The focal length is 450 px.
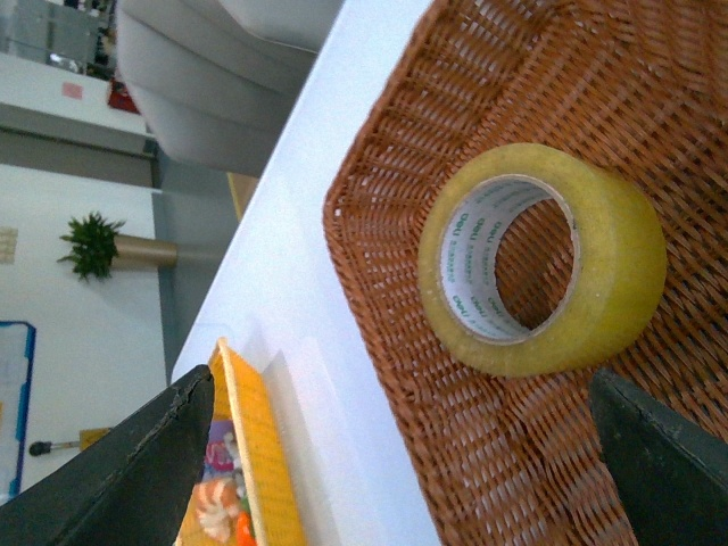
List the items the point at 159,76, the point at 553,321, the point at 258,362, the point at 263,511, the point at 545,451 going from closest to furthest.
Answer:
the point at 553,321 → the point at 545,451 → the point at 263,511 → the point at 258,362 → the point at 159,76

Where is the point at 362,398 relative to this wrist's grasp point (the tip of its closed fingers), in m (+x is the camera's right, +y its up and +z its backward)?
(-0.009, -0.087, -0.311)

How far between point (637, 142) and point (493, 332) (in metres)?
0.12

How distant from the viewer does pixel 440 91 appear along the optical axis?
0.29 metres

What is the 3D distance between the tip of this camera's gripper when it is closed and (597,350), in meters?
0.13

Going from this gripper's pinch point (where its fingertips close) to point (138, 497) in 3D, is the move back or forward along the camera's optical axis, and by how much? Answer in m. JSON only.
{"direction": "back", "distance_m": 0.030}

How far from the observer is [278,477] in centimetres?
47.9

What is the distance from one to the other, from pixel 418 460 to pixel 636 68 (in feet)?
0.76

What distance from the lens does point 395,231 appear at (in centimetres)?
34.8

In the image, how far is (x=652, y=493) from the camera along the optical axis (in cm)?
8.1

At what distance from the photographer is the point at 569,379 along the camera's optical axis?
0.791 ft

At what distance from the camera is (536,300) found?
262 mm

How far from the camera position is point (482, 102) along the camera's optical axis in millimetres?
297

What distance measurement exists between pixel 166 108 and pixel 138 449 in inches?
49.10

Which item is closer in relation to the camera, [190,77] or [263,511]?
[263,511]

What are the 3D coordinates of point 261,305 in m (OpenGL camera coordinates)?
(-0.139, -0.037, -0.613)

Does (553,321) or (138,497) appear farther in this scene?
(553,321)

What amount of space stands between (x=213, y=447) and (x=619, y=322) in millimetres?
525

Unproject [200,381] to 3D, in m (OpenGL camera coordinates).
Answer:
(-0.033, -0.021, -0.090)

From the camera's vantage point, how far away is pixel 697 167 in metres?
0.20

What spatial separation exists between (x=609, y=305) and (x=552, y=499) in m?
0.12

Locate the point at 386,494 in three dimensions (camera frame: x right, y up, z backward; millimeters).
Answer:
(18, -180, -375)

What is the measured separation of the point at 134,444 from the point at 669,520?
90mm

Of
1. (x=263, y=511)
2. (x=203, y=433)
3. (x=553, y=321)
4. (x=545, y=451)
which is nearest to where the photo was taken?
(x=203, y=433)

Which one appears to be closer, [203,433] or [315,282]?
[203,433]

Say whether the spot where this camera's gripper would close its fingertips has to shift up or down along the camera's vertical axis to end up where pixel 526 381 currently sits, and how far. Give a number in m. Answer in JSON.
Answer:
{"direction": "down", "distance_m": 0.037}

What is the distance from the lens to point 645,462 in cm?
8.2
